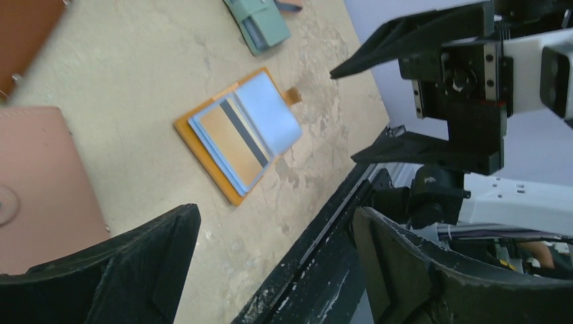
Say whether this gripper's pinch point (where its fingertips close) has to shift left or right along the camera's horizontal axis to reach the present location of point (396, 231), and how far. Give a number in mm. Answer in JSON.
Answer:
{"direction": "right", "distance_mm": 45}

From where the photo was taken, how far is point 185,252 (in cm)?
12.9

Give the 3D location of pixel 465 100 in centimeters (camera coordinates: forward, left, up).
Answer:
(25.1, -15.2, 5.5)

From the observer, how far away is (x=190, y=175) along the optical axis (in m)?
0.274

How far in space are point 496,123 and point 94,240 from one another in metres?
0.312

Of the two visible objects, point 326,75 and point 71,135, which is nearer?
point 71,135

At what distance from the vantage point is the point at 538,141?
58.9cm

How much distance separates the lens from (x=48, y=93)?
204 mm

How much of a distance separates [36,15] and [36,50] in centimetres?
2.3

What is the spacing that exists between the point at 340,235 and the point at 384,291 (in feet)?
1.118

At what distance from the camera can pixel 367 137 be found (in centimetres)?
57.5

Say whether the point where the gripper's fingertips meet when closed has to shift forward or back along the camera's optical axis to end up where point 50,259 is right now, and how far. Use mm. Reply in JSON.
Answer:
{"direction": "forward", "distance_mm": 22}

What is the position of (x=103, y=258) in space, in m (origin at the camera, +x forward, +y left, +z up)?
(0.078, 0.050, -0.026)

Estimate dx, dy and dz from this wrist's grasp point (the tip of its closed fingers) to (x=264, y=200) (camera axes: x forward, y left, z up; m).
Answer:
(0.191, 0.022, -0.018)

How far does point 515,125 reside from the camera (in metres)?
0.598

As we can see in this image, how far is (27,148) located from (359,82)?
545 mm

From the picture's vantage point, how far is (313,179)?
16.39 inches

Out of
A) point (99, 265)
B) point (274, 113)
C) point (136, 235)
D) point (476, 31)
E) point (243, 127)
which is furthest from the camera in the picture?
point (274, 113)

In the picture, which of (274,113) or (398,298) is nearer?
(398,298)

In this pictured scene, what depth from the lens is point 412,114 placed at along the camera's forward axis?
70.5cm

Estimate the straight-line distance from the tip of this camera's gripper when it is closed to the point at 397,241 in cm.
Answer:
6.9

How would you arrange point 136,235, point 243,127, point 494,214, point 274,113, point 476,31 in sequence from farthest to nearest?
point 494,214 > point 274,113 > point 243,127 > point 476,31 > point 136,235

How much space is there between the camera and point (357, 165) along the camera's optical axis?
0.522m

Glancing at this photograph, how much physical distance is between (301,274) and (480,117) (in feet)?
0.846

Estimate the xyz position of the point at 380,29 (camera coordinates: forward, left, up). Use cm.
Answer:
(27.2, -8.5, 12.6)

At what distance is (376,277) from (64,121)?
216 mm

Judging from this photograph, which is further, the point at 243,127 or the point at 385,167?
the point at 385,167
